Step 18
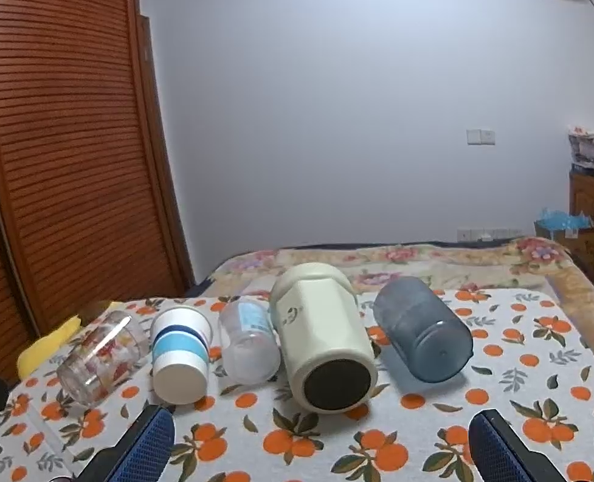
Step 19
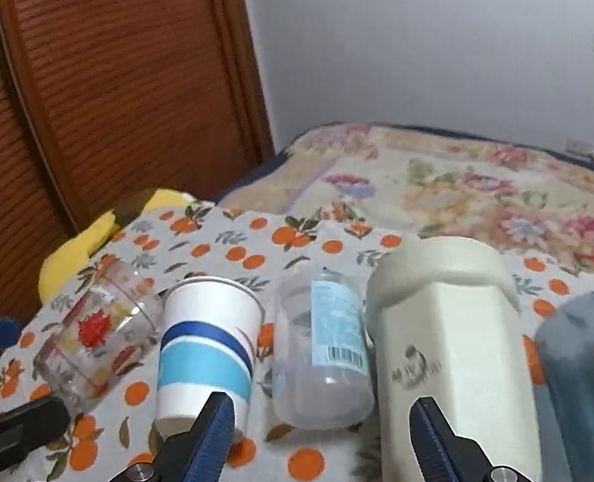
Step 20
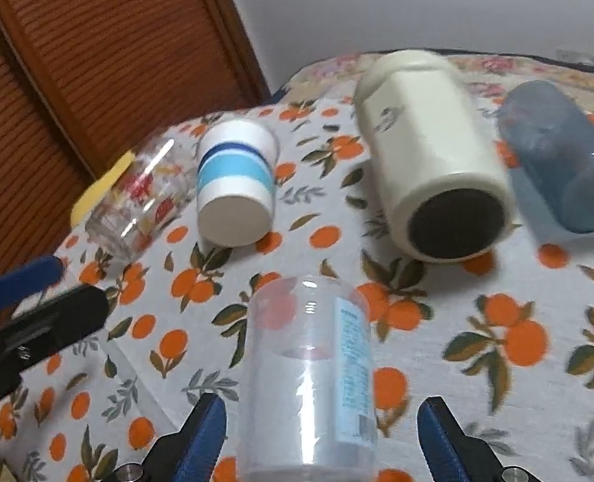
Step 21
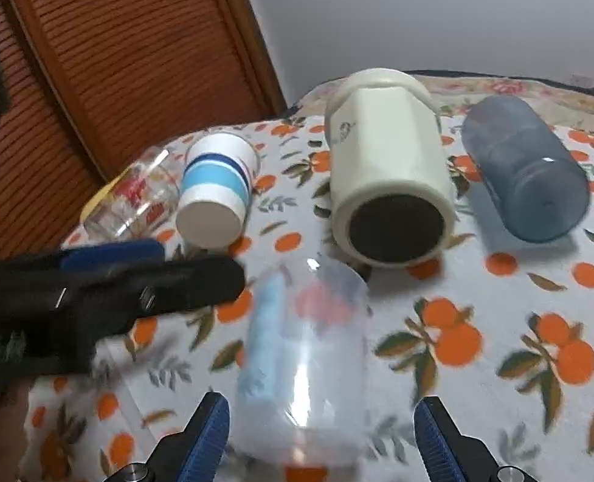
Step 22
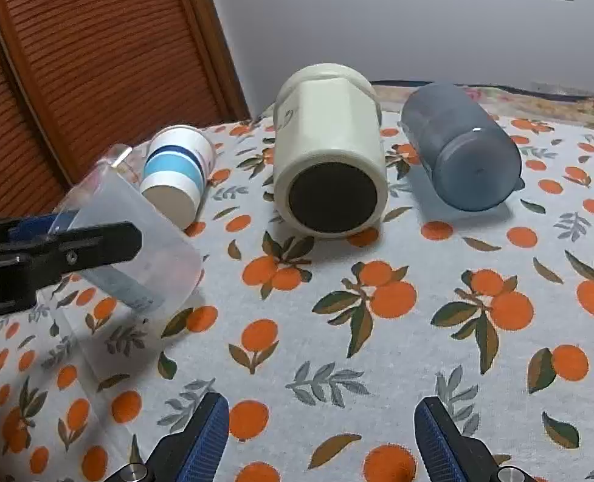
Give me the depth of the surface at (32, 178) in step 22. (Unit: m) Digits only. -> 0.77
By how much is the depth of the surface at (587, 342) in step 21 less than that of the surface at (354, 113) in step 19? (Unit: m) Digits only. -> 1.98
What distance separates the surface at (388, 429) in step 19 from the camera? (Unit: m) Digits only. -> 0.14
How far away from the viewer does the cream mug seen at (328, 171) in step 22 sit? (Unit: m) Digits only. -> 0.21
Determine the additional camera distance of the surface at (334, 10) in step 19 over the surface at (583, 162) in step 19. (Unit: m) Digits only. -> 0.78
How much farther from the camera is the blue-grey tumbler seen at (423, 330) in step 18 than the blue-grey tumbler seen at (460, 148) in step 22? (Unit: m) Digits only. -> 0.08
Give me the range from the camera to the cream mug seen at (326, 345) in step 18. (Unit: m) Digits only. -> 0.26
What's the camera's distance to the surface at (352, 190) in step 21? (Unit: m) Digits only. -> 0.19
